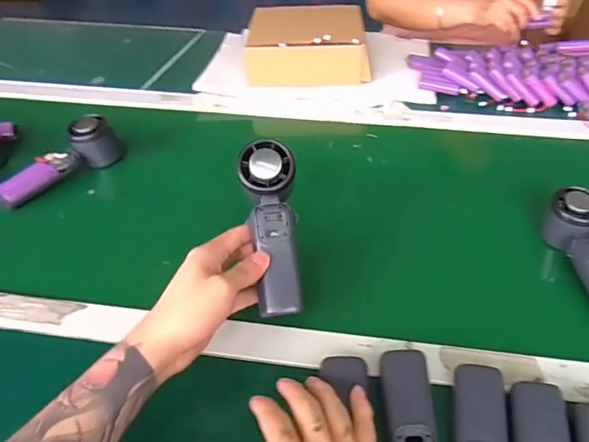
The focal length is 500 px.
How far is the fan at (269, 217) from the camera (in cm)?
48.4
